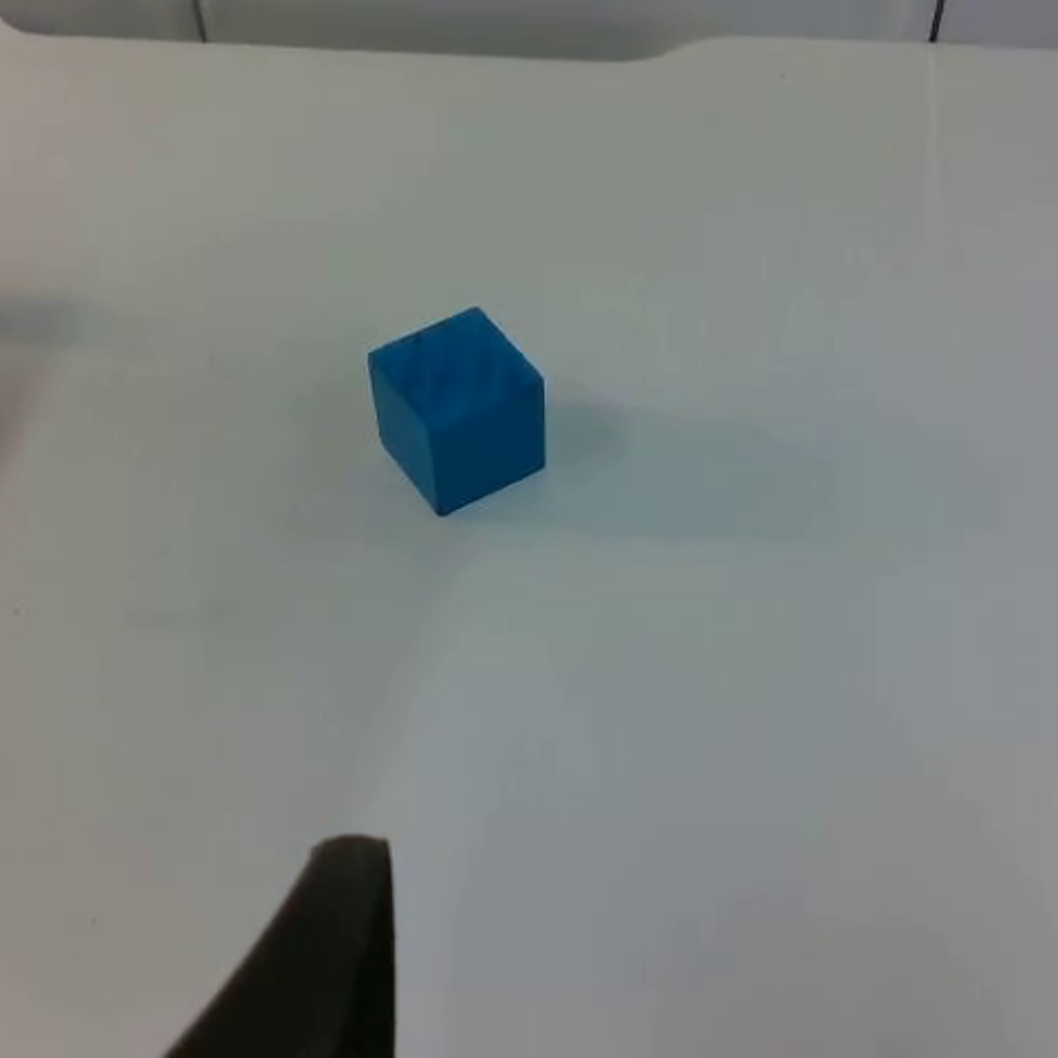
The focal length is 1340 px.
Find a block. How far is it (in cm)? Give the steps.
Position in the image: (459, 397)
Opposite edges: (425, 329), (498, 487)
Apparent span = sqrt((498 - 425)^2 + (487 - 329)^2) = 174 px
True span ≈ 6.5 cm
Distance = focal length * true span / apparent span = 1340 * 6.5 / 174 = 50.1 cm
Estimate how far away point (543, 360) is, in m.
0.56
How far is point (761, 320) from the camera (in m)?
0.57
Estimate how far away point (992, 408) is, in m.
0.53
